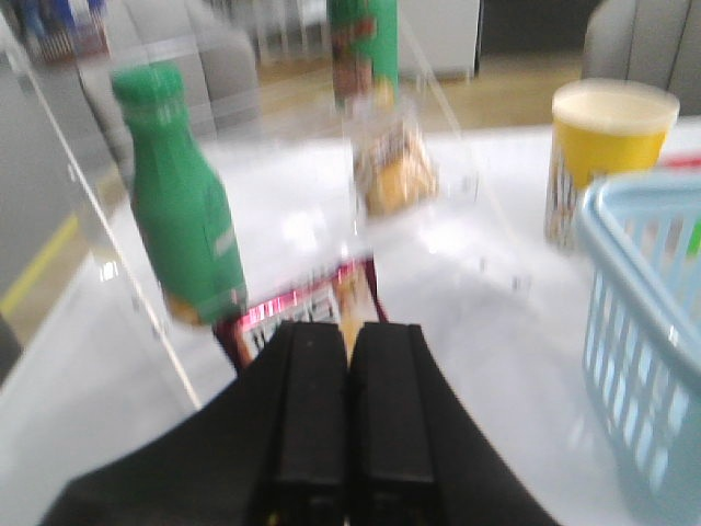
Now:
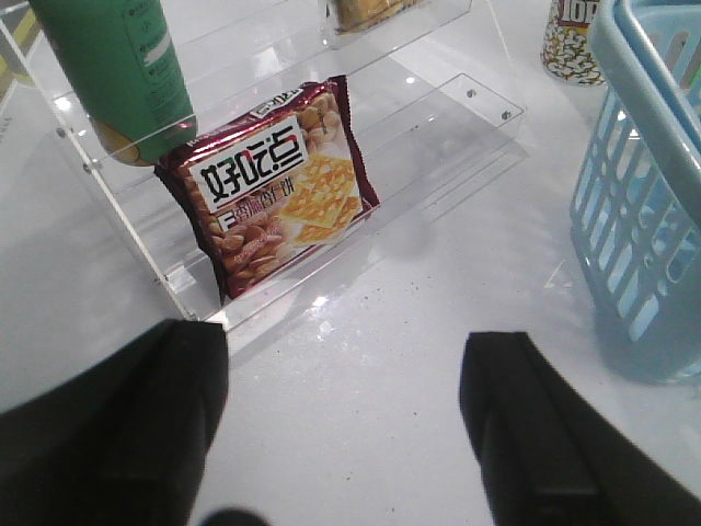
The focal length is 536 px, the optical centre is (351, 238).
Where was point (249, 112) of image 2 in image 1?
[292, 284]
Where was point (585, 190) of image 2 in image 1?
[591, 349]
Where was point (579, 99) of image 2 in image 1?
[581, 267]
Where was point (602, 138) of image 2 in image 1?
[599, 305]
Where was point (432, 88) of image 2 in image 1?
[448, 258]
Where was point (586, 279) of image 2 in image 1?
[605, 436]
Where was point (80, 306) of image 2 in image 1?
hidden
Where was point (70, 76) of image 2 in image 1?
[154, 259]
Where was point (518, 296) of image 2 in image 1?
[541, 453]
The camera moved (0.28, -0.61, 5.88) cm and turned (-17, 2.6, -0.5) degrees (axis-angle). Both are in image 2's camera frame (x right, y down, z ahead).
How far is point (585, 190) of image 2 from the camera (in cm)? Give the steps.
Same point in image 1: (591, 349)
Lens distortion: small
Corrected for the turn = (591, 349) rotated by (17, -2.6, 0.5) degrees = (558, 190)
Parallax in x = 558 - 585 = -27 px
Pixels from centre = 558 - 351 = 207 px
Depth = (focal length * move right - pixels from centre * move ahead) / parallax = (536 * 0.28 - 207 * 5.88) / (-27) = (150.08 - 1217.16) / (-27) = -1067.08 / (-27) = 39.5 cm
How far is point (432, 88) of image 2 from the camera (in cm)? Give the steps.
Same point in image 1: (448, 258)
Lens distortion: small
Corrected for the turn = (448, 258) rotated by (17, -2.6, 0.5) degrees = (426, 97)
Parallax in y = 97 - 88 = 9 px, too small to triangulate
Depth by eye: about 57.2 cm
